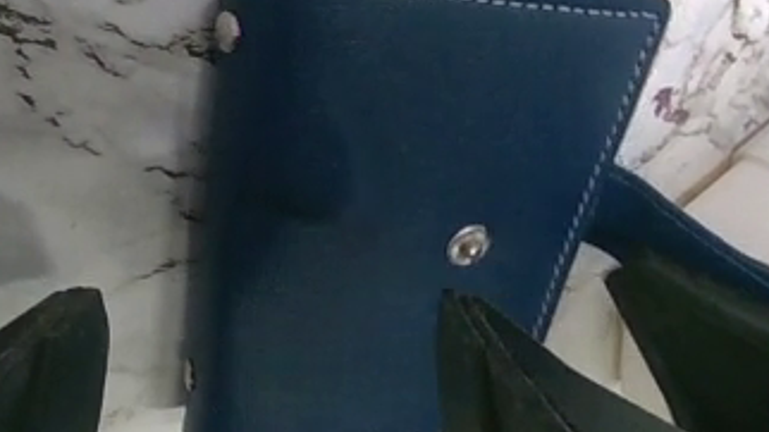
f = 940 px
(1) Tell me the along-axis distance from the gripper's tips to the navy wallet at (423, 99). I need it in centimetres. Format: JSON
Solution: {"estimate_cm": 3.0}
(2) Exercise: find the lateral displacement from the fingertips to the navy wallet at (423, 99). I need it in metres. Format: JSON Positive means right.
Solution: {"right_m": 0.025}
